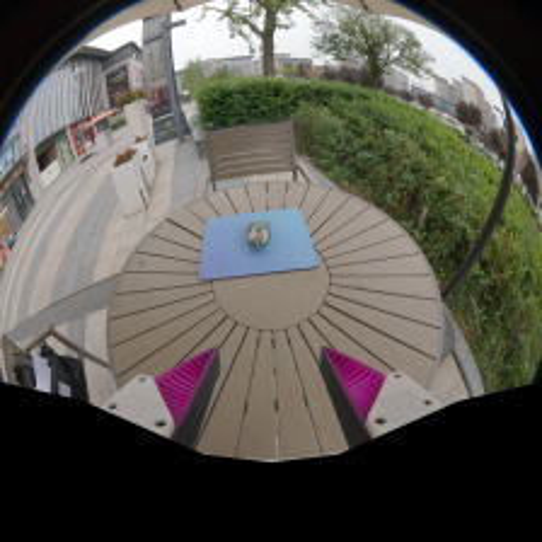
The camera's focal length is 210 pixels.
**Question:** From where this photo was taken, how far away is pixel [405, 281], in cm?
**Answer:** 41 cm

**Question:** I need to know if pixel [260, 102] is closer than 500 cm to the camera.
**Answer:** Yes

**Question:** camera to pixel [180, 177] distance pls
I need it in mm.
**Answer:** 2407 mm

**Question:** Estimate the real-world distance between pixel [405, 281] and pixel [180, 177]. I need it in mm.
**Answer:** 2784 mm

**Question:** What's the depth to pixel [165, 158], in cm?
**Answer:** 303 cm

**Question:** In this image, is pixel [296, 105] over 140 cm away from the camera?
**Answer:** Yes

